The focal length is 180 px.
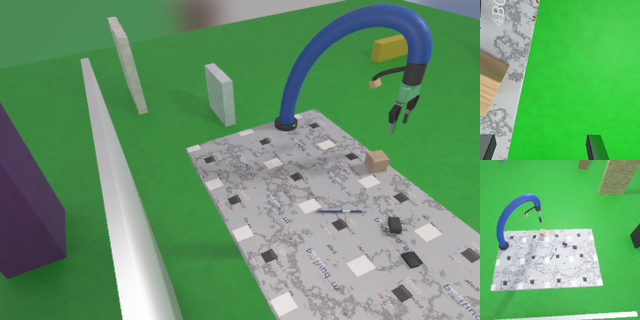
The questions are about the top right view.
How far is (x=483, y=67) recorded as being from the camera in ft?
0.631

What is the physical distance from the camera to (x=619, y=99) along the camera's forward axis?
1275mm

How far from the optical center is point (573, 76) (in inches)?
46.43

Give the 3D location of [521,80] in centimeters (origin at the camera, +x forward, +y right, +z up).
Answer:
(24.2, -5.2, -0.1)

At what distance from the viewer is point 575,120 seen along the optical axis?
4.437 feet

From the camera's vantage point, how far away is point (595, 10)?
99.9 centimetres

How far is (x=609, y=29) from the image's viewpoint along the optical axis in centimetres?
104.9

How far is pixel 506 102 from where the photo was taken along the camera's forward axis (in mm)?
257

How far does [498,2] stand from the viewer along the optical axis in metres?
0.197

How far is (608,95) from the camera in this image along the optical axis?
1.256 meters

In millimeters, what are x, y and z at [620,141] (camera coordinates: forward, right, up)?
(1477, 502, -515)

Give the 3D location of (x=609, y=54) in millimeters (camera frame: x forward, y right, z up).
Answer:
(1120, 299, 150)
